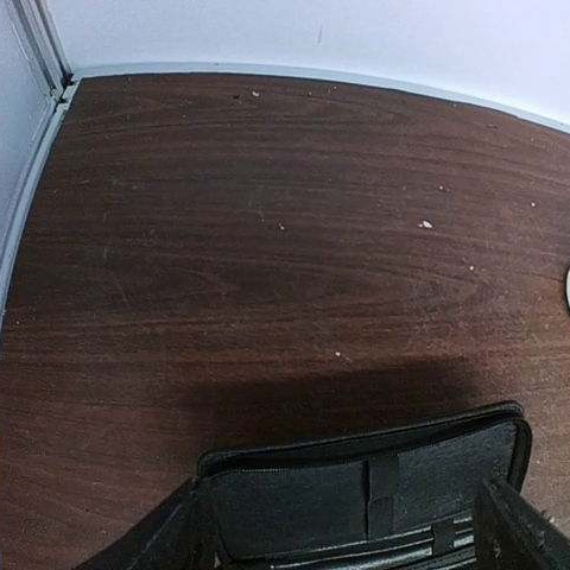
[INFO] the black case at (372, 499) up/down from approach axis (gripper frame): down 0.122 meters
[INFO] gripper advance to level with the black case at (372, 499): 0.092 meters
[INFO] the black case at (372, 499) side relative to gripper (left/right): right
